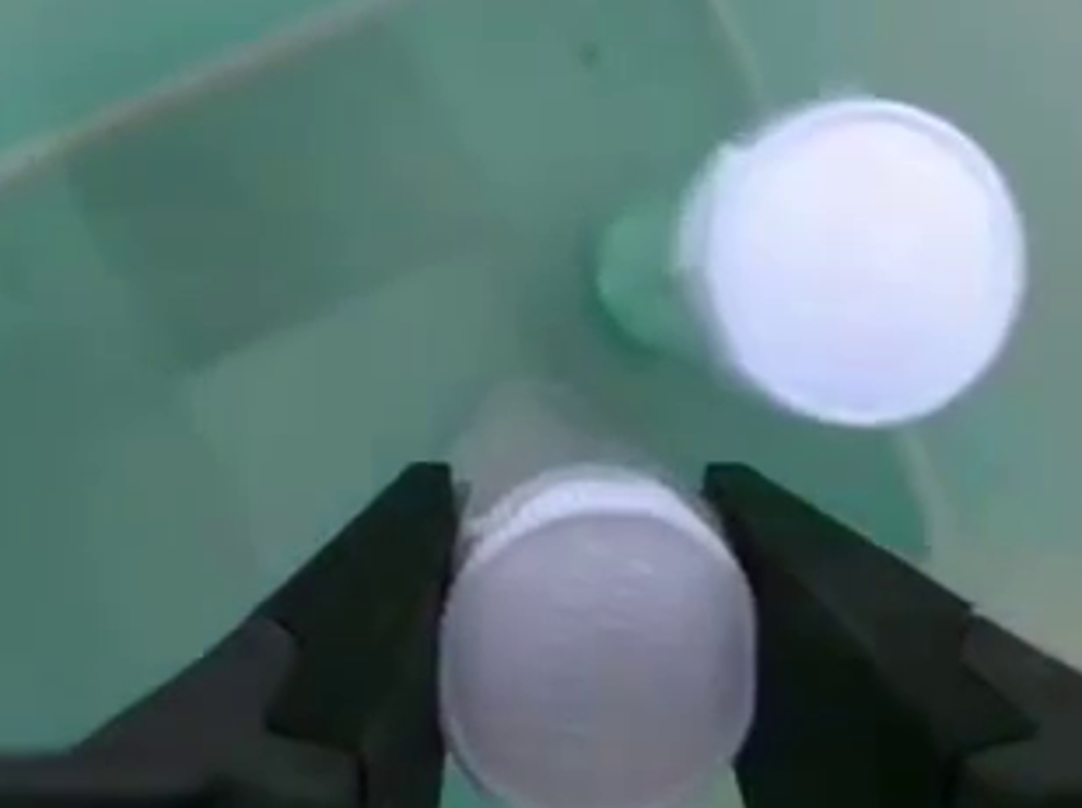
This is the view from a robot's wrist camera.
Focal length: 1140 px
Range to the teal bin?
Somewhere near 15.0 cm.
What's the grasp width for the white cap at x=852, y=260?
It's about 2.8 cm across.
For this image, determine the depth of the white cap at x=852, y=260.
9.3 cm.
